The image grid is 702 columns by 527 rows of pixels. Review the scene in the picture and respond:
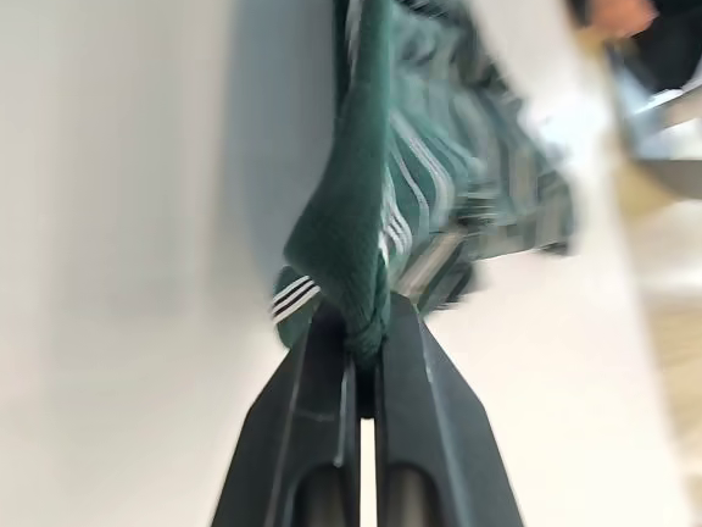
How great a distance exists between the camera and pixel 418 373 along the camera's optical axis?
0.06 m

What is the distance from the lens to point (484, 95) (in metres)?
0.33

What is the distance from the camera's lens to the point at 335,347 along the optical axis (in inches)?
2.56

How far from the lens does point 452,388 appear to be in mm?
60

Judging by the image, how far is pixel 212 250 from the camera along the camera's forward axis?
0.18 metres

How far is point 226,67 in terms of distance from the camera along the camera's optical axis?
0.21 m

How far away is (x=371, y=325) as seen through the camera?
67mm

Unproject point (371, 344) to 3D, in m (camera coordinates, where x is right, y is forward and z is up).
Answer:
(0.004, 0.066, -0.015)

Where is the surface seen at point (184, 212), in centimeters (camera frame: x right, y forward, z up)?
(-7.8, 17.6, 2.3)

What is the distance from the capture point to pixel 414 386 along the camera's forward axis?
0.194 feet

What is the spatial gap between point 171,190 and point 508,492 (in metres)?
0.18

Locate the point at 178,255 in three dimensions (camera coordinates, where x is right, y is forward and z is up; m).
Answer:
(-0.078, 0.169, 0.003)

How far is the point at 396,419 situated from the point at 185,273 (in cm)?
14.0

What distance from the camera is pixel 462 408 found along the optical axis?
0.191 feet

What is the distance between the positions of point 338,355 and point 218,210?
0.14 metres
